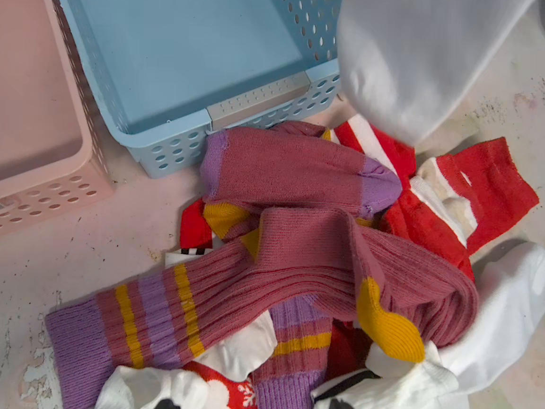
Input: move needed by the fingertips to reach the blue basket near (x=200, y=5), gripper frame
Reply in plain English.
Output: Move 5.8 cm left, 12.7 cm up and 33.6 cm forward.
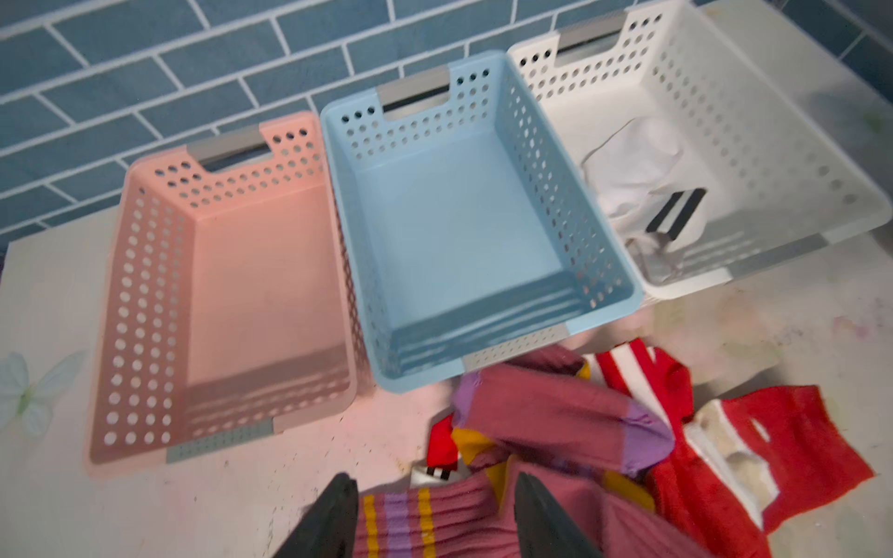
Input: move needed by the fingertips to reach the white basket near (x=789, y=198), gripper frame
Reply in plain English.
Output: Move 32.0 cm right, 3.6 cm up and 22.9 cm forward.
